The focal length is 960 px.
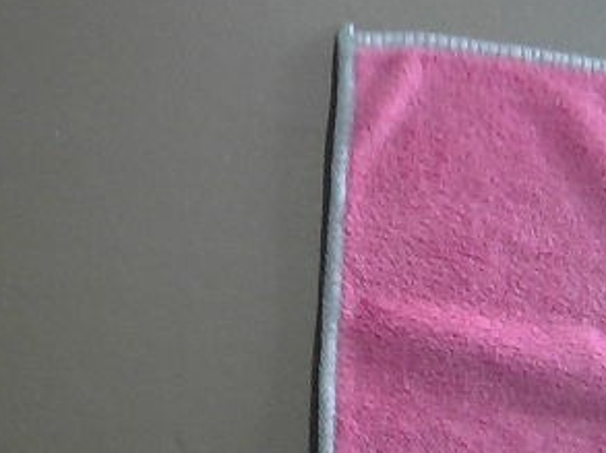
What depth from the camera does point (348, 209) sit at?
1.099 feet

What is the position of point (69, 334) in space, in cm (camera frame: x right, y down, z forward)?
(-7.4, 3.5, 30.1)

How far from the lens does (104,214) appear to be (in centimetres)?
30.8

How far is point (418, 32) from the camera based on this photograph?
1.153ft

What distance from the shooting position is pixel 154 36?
1.042 ft

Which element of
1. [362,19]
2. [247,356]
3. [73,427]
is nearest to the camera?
[73,427]

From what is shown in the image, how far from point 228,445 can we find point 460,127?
13.8 centimetres

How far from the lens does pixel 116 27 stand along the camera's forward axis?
313 mm

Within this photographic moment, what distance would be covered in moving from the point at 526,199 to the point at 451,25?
2.67 inches

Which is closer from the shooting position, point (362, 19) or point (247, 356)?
point (247, 356)

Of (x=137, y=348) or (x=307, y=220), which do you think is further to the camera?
(x=307, y=220)

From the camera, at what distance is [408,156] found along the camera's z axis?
34.4cm

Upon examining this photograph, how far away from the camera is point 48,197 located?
11.90 inches

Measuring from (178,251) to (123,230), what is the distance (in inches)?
0.78

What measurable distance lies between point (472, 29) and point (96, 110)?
14.1 cm

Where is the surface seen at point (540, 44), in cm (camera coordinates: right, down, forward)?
(8.6, -6.7, 36.8)

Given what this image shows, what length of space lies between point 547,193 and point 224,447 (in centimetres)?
14.8

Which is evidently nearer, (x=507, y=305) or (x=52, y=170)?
(x=52, y=170)

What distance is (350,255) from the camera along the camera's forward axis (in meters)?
0.334

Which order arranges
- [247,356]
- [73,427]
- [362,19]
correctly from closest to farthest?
[73,427], [247,356], [362,19]

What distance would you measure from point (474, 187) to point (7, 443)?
183 millimetres

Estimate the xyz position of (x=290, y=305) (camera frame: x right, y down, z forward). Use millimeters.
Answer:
(-4, 27, 327)

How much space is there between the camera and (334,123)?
1.104 ft
